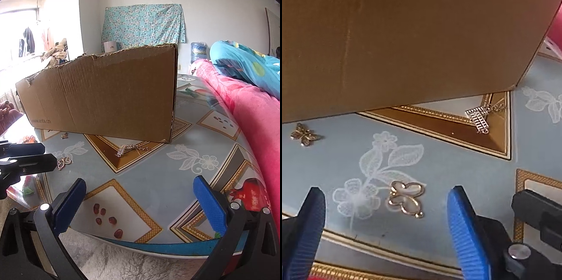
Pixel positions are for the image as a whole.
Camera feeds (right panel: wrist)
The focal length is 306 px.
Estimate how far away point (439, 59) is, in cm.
17.0
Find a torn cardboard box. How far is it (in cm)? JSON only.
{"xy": [285, 27], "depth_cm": 12.0}
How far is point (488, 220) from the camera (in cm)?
9.6
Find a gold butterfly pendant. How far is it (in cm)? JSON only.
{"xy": [406, 199], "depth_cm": 14.6}
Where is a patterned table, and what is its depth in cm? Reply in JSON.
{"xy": [435, 151], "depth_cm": 17.0}
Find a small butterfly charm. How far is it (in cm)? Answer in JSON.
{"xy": [301, 135], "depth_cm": 16.2}
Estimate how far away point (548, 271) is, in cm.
6.6
